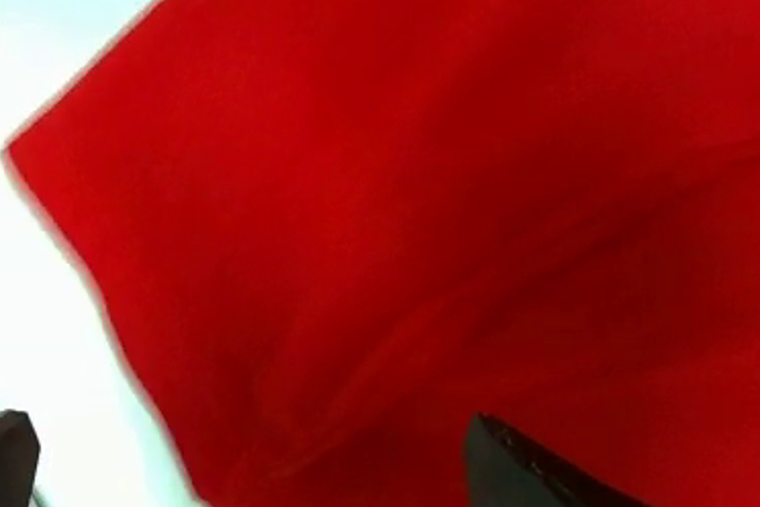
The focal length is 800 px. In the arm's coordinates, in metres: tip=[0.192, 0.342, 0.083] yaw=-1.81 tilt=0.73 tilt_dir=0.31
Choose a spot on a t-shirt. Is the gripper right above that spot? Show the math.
T-shirt: at (548, 207)
Spot straight below the gripper: (362, 345)
Error right in the image ≈ 0.042 m
Error up in the image ≈ 0.038 m
Image right, in the arm's axes = (cos(yaw), sin(yaw)) = (cos(-1.81), sin(-1.81)) = (-0.237, -0.972)
Image up, in the arm's axes = (-sin(yaw), cos(yaw)) = (0.972, -0.237)
Move = error right × image right + error up × image up = 0.042 × (-0.237, -0.972) + 0.038 × (0.972, -0.237) = (0.027, -0.050) m
New position = tip + move = (0.192, 0.342) + (0.027, -0.050) = (0.219, 0.292) m
Distance to move = √(0.027² + (-0.050)²) = 0.057 m
Lined up (within 0.02 m)? 0.057 ≥ 0.02, so no
